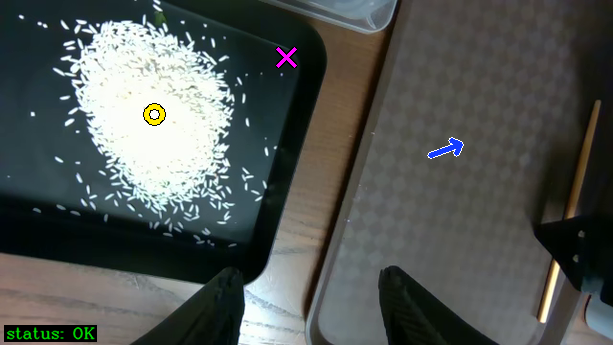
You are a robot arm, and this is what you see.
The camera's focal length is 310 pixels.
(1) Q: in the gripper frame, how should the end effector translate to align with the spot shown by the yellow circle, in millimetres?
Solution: Left by 110 millimetres, up by 13 millimetres.
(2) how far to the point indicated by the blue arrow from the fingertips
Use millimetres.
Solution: About 240 millimetres.
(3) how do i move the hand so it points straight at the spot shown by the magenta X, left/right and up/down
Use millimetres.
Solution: Left by 16 millimetres, up by 47 millimetres.
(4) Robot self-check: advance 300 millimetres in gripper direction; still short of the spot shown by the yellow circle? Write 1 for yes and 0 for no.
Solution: 0
